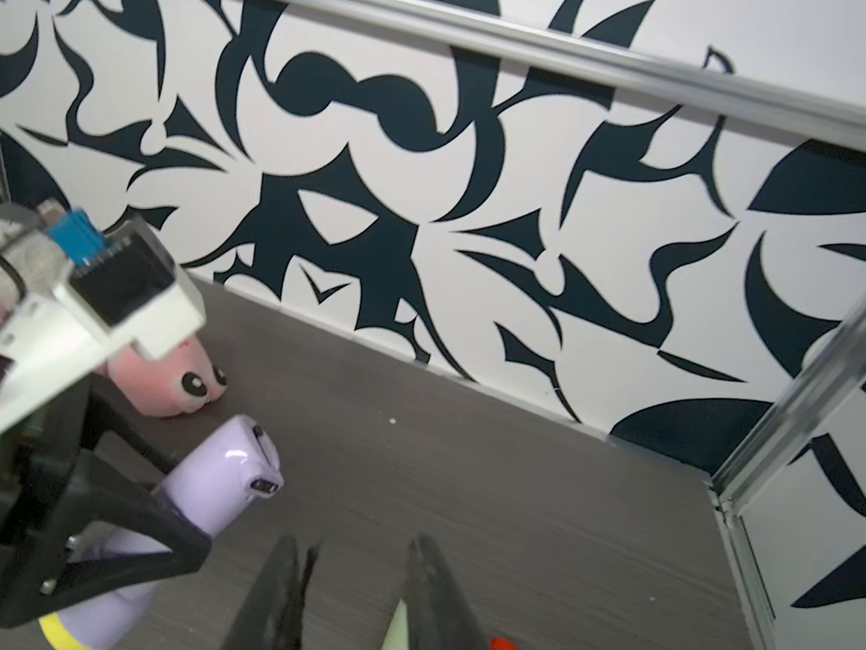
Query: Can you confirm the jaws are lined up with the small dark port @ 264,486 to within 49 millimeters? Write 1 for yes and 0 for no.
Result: 0
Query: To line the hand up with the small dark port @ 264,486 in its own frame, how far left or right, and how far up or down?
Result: 50 millimeters to the left / 106 millimeters down
